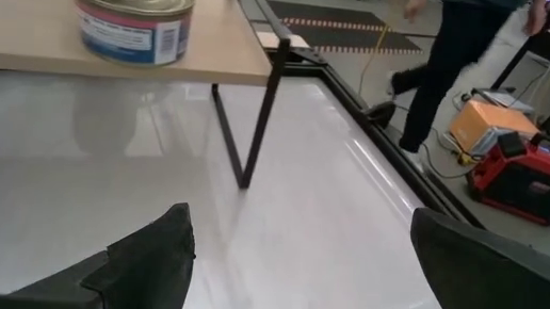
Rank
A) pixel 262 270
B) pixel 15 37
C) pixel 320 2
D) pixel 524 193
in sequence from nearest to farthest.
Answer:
pixel 15 37, pixel 262 270, pixel 524 193, pixel 320 2

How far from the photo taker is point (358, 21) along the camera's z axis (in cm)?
340.1

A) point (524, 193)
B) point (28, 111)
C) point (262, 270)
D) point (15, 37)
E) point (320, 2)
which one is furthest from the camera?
point (320, 2)

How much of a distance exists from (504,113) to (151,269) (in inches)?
98.60

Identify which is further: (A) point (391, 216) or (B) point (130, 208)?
(A) point (391, 216)

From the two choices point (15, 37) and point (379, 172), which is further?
point (379, 172)

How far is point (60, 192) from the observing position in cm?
33.9

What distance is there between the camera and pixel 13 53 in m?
0.229

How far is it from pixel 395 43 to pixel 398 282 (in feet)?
10.636

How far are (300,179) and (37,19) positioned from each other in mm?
307

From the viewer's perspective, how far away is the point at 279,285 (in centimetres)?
31.8

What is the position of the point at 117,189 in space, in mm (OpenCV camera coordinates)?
(-164, 36, 359)

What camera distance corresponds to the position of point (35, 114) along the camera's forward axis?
0.413 m

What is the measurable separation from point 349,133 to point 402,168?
102 mm

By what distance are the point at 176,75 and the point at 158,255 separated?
221 millimetres

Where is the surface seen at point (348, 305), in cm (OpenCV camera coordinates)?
(6.9, 14.2, 32.0)

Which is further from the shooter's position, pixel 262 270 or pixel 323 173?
pixel 323 173

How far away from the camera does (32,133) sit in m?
0.388

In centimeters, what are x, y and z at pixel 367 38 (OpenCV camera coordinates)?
(83.2, -104.2, 310.8)

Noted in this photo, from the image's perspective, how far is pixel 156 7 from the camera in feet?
0.828

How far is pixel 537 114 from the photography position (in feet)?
7.944

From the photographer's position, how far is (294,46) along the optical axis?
27.65 inches

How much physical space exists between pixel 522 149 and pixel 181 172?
1.762m
